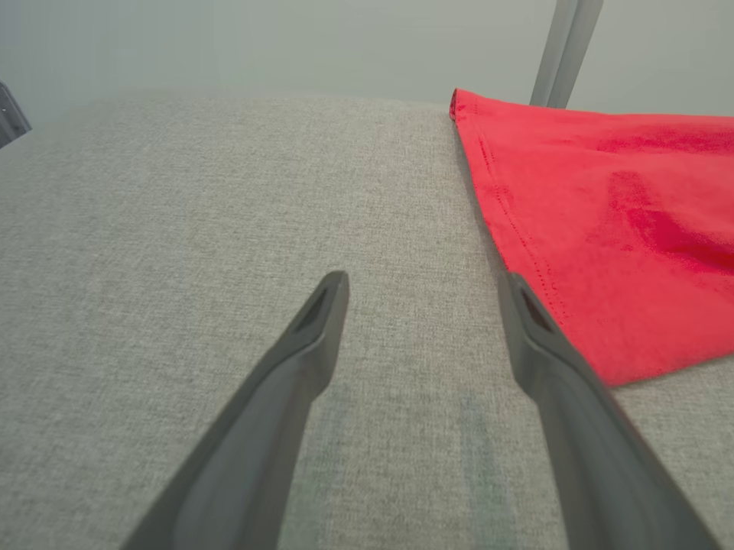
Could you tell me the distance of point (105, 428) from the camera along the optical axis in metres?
0.137

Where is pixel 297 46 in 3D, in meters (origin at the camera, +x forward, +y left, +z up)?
(0.593, 0.109, 0.364)

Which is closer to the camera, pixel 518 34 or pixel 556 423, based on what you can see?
pixel 556 423

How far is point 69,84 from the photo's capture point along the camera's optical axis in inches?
27.20

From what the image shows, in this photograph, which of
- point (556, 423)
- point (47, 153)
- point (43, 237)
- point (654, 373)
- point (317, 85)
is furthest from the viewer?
point (317, 85)

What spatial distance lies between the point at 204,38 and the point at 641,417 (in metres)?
0.735

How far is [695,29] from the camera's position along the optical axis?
486 millimetres

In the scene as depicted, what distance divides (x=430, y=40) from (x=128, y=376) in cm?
60.1

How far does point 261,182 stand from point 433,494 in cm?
18.6

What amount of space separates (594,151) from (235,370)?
0.247 m

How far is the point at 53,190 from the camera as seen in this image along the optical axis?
0.236 m

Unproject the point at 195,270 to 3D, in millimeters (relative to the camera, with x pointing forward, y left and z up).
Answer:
(183, 79, 2)

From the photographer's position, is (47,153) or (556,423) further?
(47,153)

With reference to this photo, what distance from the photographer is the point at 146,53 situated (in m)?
0.634

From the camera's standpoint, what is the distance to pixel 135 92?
13.97 inches

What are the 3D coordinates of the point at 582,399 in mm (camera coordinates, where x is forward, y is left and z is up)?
(64, -39, -23)

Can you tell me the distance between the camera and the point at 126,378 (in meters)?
0.149

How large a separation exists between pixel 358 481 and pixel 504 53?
63.8 cm

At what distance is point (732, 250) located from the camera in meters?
0.158

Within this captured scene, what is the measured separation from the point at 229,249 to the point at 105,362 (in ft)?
0.224

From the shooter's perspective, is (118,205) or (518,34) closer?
(118,205)

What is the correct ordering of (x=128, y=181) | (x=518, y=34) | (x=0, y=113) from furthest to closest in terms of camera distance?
1. (x=0, y=113)
2. (x=518, y=34)
3. (x=128, y=181)

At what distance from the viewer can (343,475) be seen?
0.123 metres
